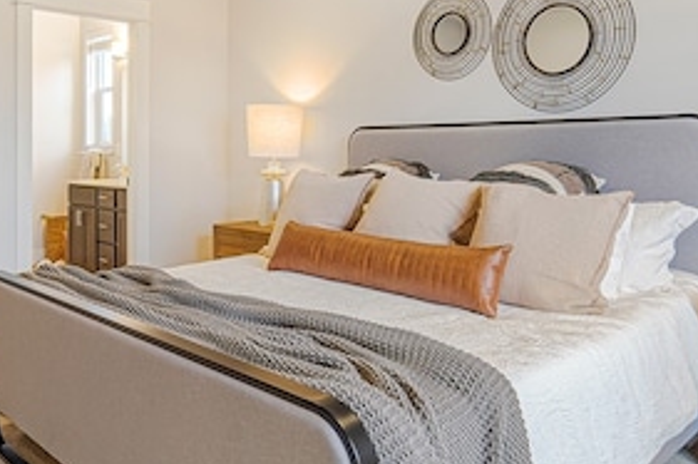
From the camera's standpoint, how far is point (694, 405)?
7.36 ft

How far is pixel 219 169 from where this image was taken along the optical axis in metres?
4.74

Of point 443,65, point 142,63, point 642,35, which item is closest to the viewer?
point 642,35

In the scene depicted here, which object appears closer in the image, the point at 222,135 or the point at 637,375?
the point at 637,375

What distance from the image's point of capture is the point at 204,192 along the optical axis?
467 centimetres

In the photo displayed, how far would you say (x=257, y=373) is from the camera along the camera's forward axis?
4.53ft

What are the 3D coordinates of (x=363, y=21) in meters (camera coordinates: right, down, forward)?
(0.08, -1.25, 3.83)

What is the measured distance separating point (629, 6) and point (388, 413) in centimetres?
234

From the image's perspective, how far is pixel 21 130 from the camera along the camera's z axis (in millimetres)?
3709

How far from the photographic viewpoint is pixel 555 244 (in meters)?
2.28

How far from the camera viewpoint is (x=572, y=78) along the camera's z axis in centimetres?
303

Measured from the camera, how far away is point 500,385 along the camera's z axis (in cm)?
147

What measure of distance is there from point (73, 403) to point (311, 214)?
140cm

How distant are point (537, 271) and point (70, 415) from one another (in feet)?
4.98

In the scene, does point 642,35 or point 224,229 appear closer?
point 642,35

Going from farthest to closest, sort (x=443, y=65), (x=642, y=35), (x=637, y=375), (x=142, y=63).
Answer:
(x=142, y=63) → (x=443, y=65) → (x=642, y=35) → (x=637, y=375)

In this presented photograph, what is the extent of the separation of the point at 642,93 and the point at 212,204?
2.92m

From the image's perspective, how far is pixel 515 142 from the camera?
3.14 meters

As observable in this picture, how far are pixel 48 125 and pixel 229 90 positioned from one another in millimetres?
2816

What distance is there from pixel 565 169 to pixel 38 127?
5.44 meters

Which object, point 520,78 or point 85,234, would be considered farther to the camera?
point 85,234

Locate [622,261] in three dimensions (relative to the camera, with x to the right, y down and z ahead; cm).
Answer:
(93, 9, 234)

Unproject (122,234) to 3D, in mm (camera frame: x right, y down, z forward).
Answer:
(-1638, 1, 4767)
